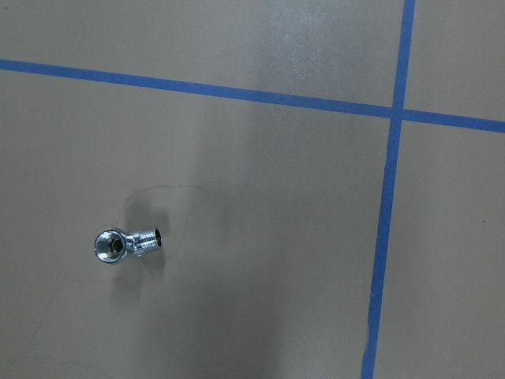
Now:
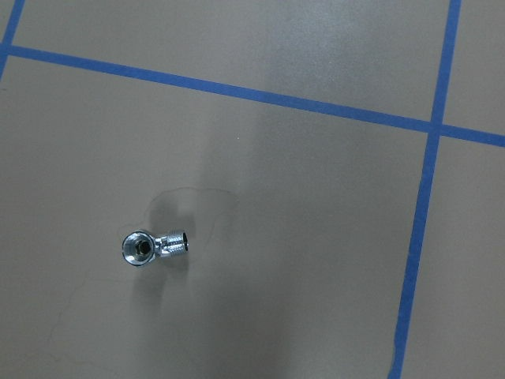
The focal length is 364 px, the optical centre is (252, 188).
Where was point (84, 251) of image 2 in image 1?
[61, 253]
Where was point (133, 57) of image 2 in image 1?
[100, 60]
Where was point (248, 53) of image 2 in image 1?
[212, 50]
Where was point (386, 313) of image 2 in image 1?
[358, 295]
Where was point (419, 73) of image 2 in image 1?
[379, 60]
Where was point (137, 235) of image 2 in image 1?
[109, 234]
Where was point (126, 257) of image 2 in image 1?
[99, 255]
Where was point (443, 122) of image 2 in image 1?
[404, 107]
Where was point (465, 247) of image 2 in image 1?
[432, 227]
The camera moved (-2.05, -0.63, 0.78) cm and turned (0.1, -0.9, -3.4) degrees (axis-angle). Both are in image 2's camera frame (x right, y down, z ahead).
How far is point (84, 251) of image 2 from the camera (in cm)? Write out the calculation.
Match in image 1: (61, 253)
Lens distortion: small
Corrected for the turn = (61, 253) rotated by (-0.1, 0.9, 3.4) degrees = (65, 242)
Disparity in x = 65 - 84 = -19 px
Pixels from centre = 65 - 252 = -187 px
Depth = (focal length * move right - pixels from centre * move ahead) / disparity = (364 * (-2.05) - (-187) * 0.78) / (-19) = (-746.2 - (-145.86)) / (-19) = -600.34 / (-19) = 31.6 cm
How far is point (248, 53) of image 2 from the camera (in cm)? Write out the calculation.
Match in image 1: (212, 50)
Lens distortion: small
Corrected for the turn = (212, 50) rotated by (-0.1, 0.9, 3.4) degrees = (226, 49)
Disparity in x = 226 - 248 = -22 px
Pixels from centre = 226 - 252 = -26 px
Depth = (focal length * move right - pixels from centre * move ahead) / disparity = (364 * (-2.05) - (-26) * 0.78) / (-22) = (-746.2 - (-20.28)) / (-22) = -725.92 / (-22) = 33.0 cm
